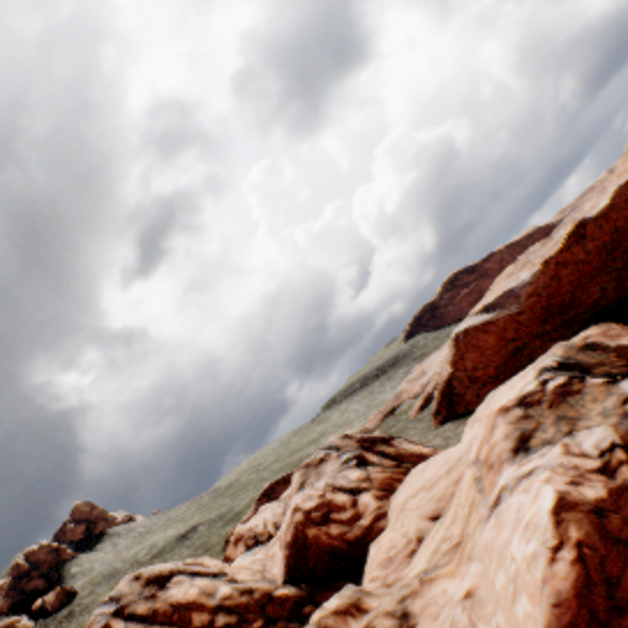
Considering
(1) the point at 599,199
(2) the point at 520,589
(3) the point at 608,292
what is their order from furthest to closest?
(1) the point at 599,199 > (3) the point at 608,292 > (2) the point at 520,589

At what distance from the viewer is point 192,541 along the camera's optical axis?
73.3 m

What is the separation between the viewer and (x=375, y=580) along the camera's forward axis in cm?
3443

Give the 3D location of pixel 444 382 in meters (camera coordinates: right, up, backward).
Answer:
(9.57, -5.66, -59.41)

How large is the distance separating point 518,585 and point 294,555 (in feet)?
75.1

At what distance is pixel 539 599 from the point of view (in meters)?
17.0

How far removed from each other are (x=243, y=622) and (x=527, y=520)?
22595 millimetres

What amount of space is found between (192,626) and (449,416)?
29.4 m

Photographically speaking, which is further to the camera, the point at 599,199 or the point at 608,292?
the point at 599,199

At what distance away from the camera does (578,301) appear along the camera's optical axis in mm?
57260

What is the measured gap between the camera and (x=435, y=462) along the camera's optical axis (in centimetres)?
4041

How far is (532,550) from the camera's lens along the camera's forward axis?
17720mm

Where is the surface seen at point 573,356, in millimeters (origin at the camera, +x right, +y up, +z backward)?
(8519, -1650, -26798)

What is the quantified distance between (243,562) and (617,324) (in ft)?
97.8

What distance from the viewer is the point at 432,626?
75.2 ft

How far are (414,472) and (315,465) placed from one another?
25.3 feet

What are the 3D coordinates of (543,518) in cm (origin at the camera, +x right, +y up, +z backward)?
(520, -490, -1802)

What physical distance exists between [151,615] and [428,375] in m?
43.5

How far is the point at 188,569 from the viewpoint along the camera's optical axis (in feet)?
136

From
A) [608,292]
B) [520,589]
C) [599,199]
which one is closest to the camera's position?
[520,589]

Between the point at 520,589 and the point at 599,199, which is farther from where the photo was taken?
the point at 599,199

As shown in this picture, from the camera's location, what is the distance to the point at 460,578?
22.8 meters
